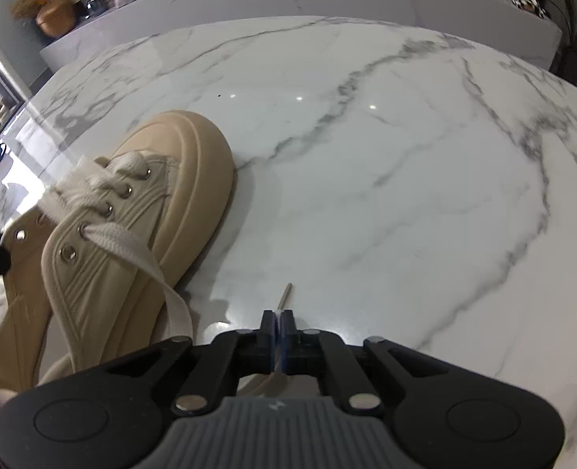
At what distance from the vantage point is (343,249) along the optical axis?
7.37 inches

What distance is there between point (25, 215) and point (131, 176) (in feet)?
0.23

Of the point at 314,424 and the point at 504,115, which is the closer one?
the point at 314,424

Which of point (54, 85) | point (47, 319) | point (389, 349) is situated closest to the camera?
point (389, 349)

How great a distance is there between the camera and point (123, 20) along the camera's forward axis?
123.4 centimetres

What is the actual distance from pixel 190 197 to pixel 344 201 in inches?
4.08

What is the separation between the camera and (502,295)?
157mm

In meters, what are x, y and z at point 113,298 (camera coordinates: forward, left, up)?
(0.124, 0.086, -0.031)

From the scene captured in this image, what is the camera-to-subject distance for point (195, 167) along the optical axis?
170 mm

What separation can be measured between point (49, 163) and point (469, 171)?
0.48 metres

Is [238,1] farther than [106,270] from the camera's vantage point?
Yes

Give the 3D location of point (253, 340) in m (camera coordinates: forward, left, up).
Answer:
(0.103, 0.013, -0.039)

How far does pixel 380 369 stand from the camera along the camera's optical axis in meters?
0.07

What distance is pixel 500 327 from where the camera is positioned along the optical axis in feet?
0.48

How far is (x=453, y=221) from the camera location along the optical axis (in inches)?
7.31

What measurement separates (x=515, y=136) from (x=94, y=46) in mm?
2330

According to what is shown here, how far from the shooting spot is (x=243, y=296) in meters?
0.18

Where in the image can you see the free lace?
(158, 273)
